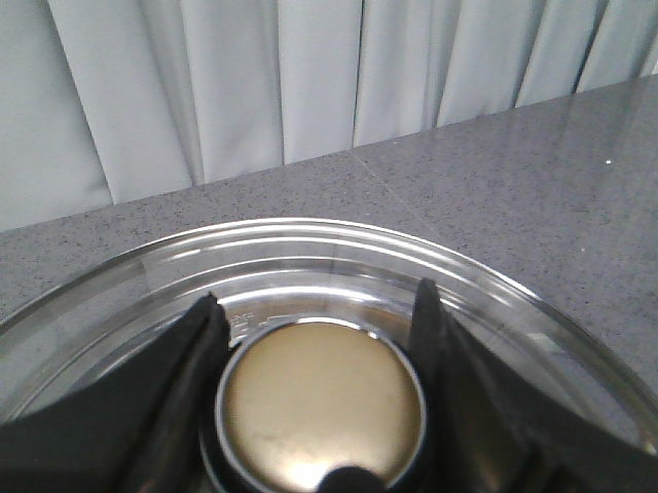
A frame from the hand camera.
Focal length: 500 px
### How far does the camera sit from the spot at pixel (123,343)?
~6.4 inches

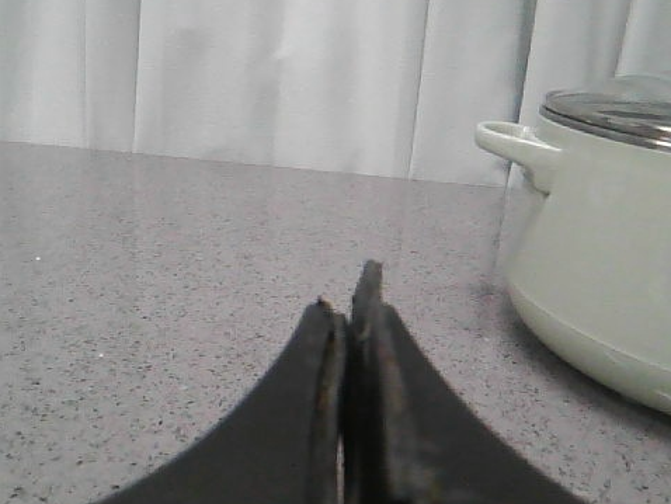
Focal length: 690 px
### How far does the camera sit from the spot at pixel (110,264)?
~18.5 inches

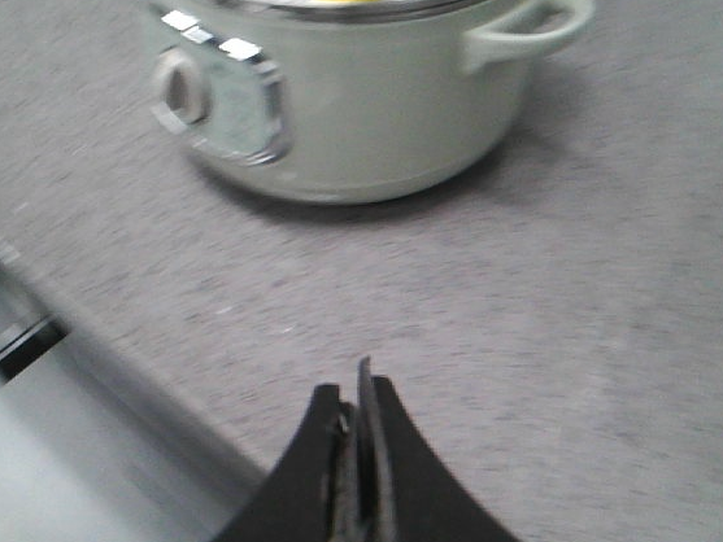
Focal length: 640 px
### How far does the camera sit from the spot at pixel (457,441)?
~12.2 inches

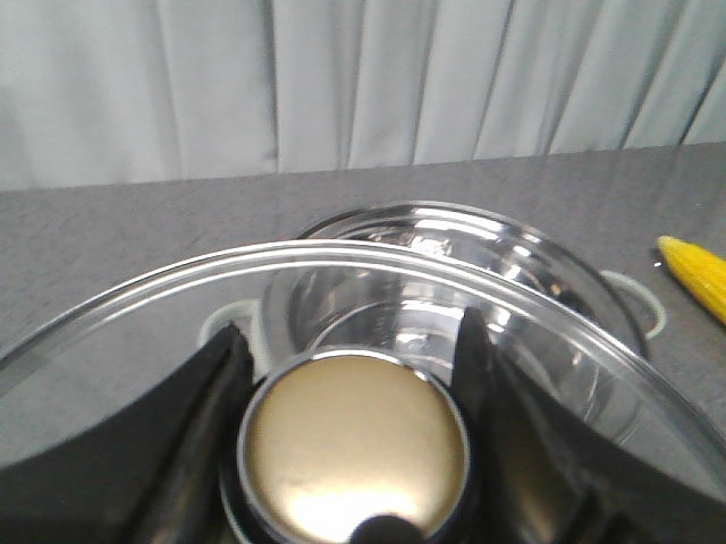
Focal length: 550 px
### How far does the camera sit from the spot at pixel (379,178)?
~28.9 inches

